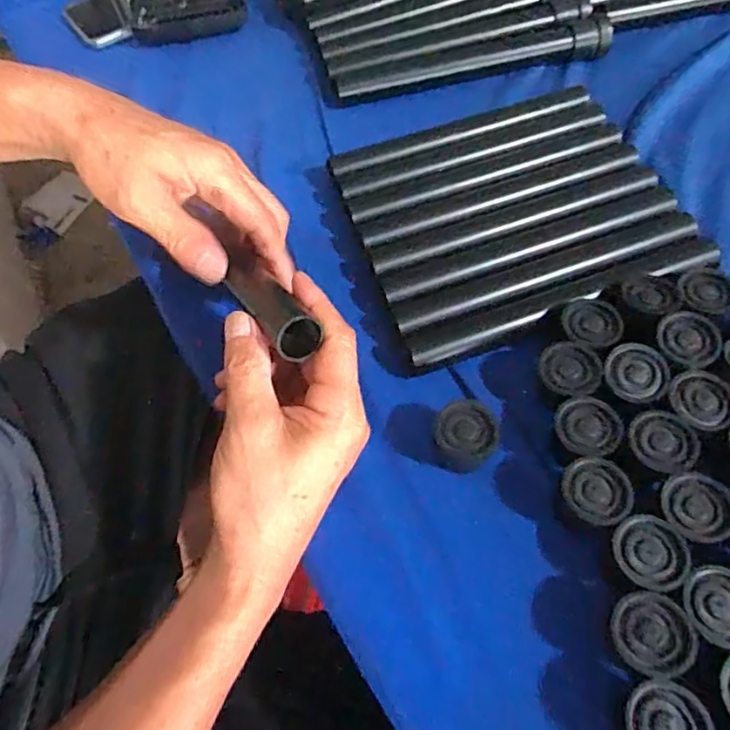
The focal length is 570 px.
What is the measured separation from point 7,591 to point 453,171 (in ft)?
1.34

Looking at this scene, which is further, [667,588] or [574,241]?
[574,241]

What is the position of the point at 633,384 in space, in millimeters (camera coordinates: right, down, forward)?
(152, 11, 323)

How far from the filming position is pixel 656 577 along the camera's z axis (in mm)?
271

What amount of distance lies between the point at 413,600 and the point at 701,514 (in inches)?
6.24

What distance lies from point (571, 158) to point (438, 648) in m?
0.35

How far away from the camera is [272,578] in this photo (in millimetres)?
273

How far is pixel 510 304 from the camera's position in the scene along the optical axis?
1.215 ft

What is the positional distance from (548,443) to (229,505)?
0.19m

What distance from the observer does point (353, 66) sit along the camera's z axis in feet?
1.66

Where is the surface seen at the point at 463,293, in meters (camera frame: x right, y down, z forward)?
(0.065, -0.047, 0.378)

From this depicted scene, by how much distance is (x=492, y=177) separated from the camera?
430 millimetres

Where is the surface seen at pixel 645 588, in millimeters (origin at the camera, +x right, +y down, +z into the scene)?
(132, 105, 269)

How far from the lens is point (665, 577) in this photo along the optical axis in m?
0.27

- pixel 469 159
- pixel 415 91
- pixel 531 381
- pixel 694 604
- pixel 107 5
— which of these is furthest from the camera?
pixel 107 5

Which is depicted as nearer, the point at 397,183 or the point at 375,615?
the point at 375,615

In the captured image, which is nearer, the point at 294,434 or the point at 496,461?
the point at 294,434

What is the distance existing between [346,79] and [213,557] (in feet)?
1.35

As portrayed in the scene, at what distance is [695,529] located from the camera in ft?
0.92

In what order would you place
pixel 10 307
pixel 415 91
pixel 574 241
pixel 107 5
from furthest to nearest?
pixel 10 307
pixel 107 5
pixel 415 91
pixel 574 241

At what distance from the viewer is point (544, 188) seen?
1.377 feet

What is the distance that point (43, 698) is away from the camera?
0.32 meters

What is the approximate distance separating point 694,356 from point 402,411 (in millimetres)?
171
